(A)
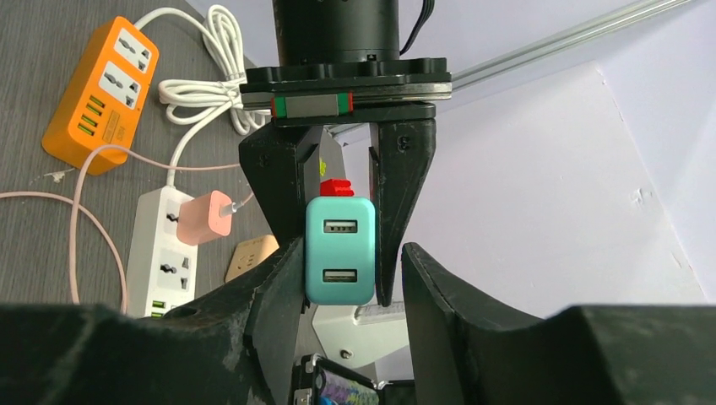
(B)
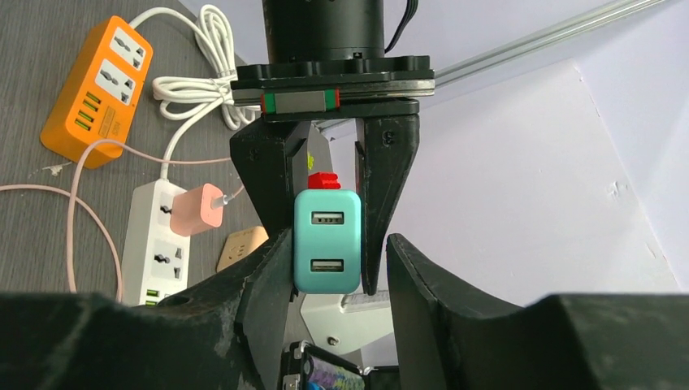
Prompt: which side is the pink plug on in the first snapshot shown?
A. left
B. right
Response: A

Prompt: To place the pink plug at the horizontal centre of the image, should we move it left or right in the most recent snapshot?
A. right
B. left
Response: A

